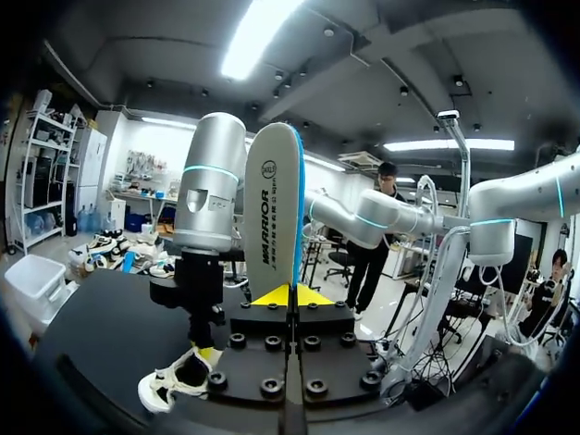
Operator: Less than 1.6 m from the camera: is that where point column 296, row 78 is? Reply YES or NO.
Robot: NO
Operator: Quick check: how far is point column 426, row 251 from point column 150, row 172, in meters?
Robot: approximately 6.32 m
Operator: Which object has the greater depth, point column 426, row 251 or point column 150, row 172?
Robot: point column 150, row 172
